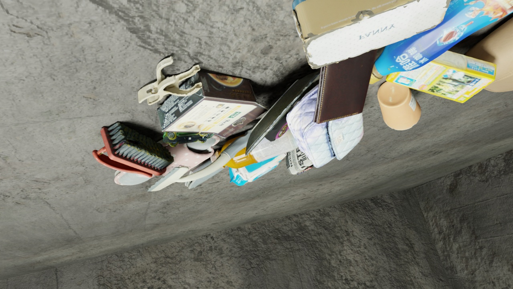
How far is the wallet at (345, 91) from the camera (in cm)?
54.3
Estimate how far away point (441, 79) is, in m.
0.586
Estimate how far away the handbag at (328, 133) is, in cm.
68.2
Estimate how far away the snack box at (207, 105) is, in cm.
56.5
